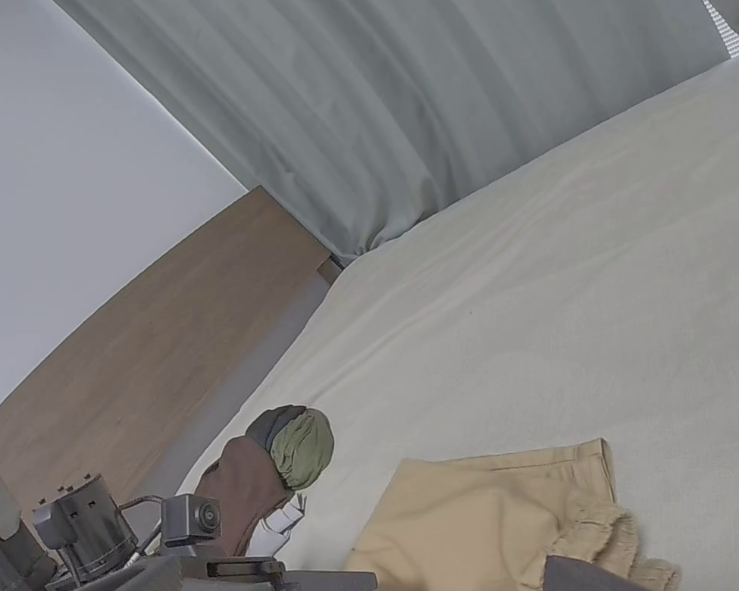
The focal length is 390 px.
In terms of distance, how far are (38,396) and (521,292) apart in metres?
1.080

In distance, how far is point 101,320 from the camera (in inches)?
37.27

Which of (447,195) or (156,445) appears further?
(447,195)

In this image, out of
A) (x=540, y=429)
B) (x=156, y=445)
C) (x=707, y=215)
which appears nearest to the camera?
(x=540, y=429)

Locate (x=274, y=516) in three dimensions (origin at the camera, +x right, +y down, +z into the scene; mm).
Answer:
(-126, 288, 456)

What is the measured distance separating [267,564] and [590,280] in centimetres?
44.7

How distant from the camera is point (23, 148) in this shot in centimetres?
100.1

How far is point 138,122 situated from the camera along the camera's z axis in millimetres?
1323

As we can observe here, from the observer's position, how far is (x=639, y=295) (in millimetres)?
358

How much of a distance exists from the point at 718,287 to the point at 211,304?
1200mm

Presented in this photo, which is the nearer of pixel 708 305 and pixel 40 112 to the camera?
pixel 708 305

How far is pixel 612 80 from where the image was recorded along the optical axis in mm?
885

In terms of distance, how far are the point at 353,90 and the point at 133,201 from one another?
2.591 ft

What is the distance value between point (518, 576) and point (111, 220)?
1.360 meters

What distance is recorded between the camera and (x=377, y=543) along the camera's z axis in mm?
297

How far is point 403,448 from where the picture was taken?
1.420 ft

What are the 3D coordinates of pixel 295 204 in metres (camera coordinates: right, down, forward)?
(-0.280, -0.352, 1.492)

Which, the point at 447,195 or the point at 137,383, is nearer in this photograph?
the point at 137,383

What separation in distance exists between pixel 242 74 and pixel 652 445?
149.2 cm

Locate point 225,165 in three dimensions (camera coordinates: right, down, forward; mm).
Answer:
(-556, -521, 1481)

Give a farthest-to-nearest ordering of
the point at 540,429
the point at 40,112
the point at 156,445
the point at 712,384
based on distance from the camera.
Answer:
1. the point at 40,112
2. the point at 156,445
3. the point at 540,429
4. the point at 712,384

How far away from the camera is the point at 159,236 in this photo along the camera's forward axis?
1203 millimetres

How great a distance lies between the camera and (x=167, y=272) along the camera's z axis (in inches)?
44.50
